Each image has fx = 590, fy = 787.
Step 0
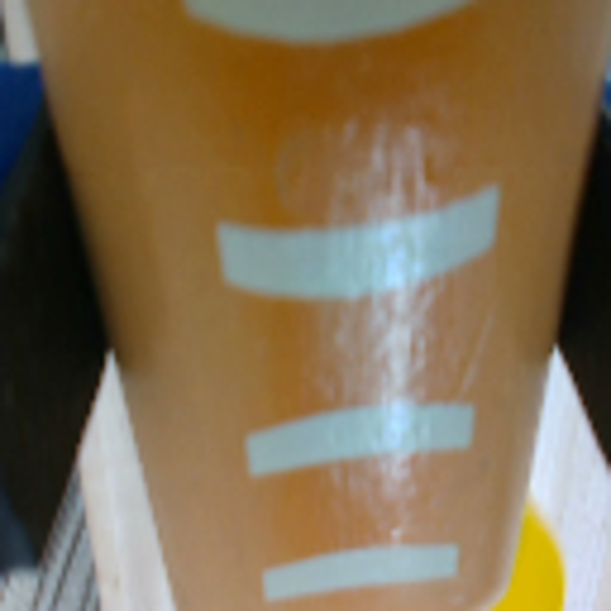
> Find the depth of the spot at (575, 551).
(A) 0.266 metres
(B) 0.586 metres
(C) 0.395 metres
(C)
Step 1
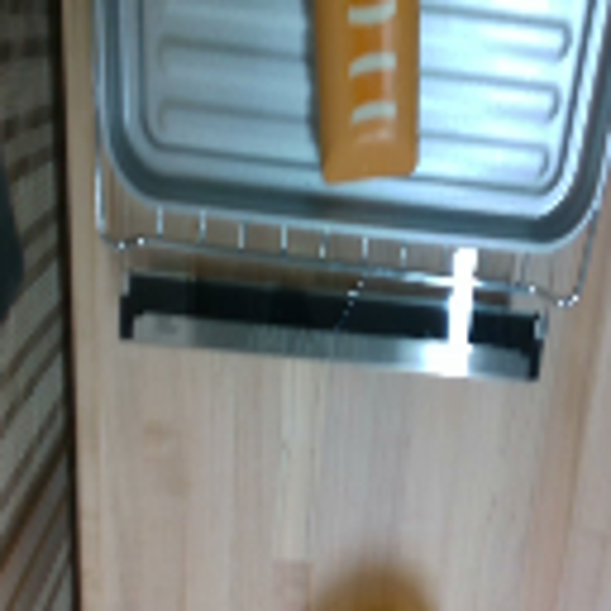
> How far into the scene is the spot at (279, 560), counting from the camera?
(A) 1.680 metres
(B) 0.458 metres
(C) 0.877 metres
(B)
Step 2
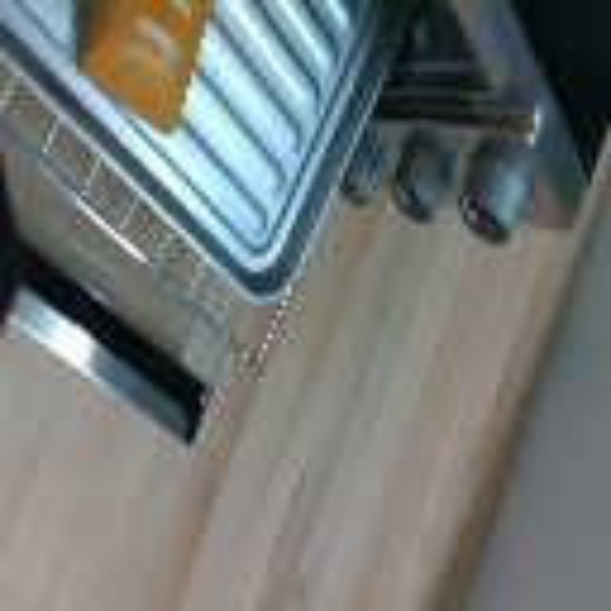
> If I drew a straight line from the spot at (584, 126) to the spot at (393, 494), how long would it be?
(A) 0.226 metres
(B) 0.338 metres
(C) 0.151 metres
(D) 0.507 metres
(B)
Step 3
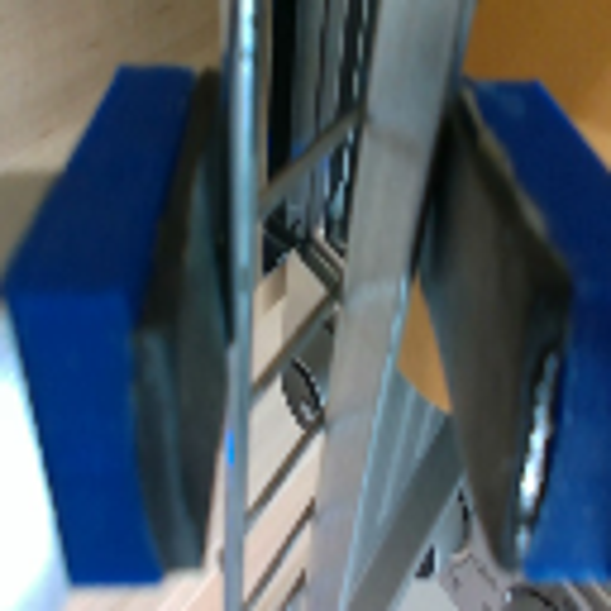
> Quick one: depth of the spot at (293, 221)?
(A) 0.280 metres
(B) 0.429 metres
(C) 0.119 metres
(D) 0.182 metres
(A)
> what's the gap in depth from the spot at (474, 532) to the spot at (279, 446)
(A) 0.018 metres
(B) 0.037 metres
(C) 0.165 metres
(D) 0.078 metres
(C)
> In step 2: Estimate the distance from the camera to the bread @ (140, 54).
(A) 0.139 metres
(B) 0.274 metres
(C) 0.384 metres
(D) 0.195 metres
(B)
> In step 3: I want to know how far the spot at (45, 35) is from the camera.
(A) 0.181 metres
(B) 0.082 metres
(A)
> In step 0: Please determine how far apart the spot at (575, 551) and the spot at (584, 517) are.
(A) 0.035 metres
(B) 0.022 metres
(B)
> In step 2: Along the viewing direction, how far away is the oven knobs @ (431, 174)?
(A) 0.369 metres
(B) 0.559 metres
(A)
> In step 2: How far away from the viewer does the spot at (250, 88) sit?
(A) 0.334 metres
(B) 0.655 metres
(A)
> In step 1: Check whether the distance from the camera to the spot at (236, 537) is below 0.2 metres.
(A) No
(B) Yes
(A)
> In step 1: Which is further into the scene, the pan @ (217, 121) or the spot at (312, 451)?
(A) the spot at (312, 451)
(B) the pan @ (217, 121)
(A)
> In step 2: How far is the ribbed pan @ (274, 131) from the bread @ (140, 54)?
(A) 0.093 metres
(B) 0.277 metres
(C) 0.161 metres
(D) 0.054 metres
(A)
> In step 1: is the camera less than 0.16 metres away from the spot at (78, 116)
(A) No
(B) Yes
(A)
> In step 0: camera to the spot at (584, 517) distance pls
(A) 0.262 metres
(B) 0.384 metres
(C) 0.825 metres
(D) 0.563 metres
(B)
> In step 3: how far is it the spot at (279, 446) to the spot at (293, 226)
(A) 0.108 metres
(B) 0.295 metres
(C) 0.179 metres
(C)
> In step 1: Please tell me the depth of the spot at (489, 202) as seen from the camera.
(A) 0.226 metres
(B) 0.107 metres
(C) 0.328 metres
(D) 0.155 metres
(C)
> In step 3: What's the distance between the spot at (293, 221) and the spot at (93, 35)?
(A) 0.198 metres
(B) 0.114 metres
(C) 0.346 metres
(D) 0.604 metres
(B)
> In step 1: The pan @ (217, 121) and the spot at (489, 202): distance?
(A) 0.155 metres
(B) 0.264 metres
(A)
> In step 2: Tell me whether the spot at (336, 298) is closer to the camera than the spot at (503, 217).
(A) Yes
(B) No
(B)
